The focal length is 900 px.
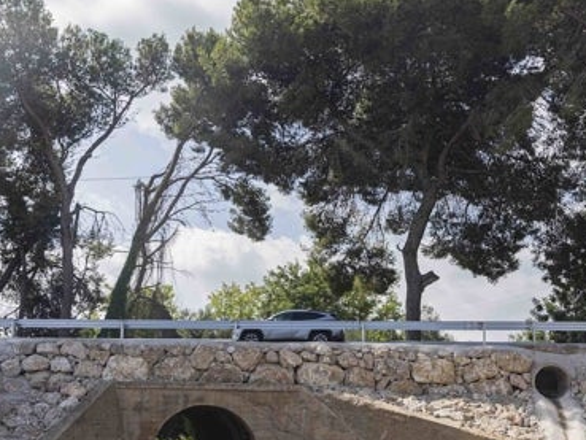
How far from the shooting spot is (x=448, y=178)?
2923 centimetres

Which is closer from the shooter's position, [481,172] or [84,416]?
[84,416]

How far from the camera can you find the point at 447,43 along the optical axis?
26.0 meters

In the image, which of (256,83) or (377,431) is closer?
(377,431)

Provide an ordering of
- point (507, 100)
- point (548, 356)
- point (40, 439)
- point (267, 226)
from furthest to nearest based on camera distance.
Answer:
1. point (267, 226)
2. point (507, 100)
3. point (548, 356)
4. point (40, 439)

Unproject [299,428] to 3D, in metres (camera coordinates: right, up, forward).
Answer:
(0.13, -4.16, 17.78)

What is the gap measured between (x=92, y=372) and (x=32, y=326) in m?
2.51

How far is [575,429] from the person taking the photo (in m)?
17.6

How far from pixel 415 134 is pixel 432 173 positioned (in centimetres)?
187

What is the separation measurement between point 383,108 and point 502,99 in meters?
3.94

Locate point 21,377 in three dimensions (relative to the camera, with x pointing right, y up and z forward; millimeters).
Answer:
(-5500, -3188, 18182)

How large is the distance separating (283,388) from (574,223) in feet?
46.3

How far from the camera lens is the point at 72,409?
17.2 m

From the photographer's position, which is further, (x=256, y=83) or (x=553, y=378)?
(x=256, y=83)

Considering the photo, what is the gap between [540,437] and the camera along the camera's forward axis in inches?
686

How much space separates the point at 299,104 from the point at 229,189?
499 cm

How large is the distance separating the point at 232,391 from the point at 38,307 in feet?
58.6

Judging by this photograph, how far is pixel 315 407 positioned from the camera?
18037 millimetres

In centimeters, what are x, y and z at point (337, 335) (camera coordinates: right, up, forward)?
(119, -311, 2388)

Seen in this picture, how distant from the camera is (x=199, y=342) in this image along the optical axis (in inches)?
752

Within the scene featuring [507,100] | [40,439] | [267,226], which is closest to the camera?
[40,439]

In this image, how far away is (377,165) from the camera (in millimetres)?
28258

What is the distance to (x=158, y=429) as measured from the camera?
57.2 ft
